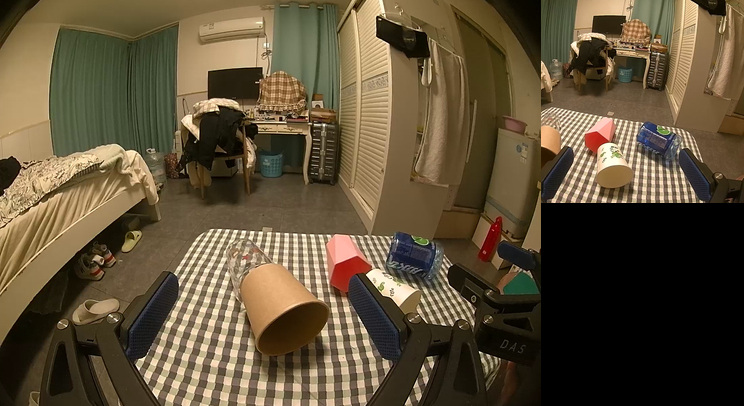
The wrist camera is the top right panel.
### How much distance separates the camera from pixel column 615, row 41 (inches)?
It's roughly 90.9 inches from the lens.

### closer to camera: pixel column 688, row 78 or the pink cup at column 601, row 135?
That would be the pink cup at column 601, row 135.

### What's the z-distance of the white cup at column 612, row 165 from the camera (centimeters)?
Somewhere near 18.6 centimeters.

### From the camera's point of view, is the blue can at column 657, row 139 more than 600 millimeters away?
no

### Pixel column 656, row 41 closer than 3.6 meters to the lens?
yes

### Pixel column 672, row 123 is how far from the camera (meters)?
I'd estimate 1.448 meters.

